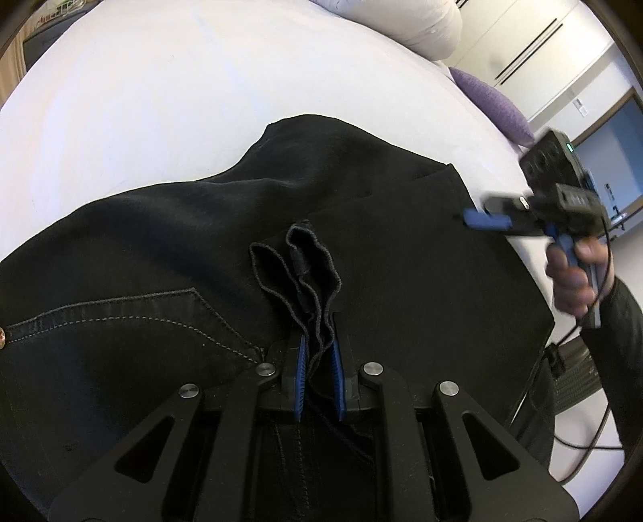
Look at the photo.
**How much distance separates the camera from the surface at x=362, y=232, in mm?**
Approx. 154 mm.

**the depth at the black jeans @ x=200, y=249, in mm?**
Approx. 108 mm.

**ok so the surface at x=474, y=228 and the white bed @ x=180, y=88, which one is further away from the camera in this shot**
The surface at x=474, y=228.

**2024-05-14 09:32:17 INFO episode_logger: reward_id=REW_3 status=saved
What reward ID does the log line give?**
The log line gives the reward ID REW_3.

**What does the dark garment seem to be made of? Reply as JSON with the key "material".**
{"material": "denim"}

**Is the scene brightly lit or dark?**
The scene is brightly lit.

**how far is it the white bed @ x=180, y=88 to the surface at x=474, y=228
I need it in mm.**
Approx. 316 mm.

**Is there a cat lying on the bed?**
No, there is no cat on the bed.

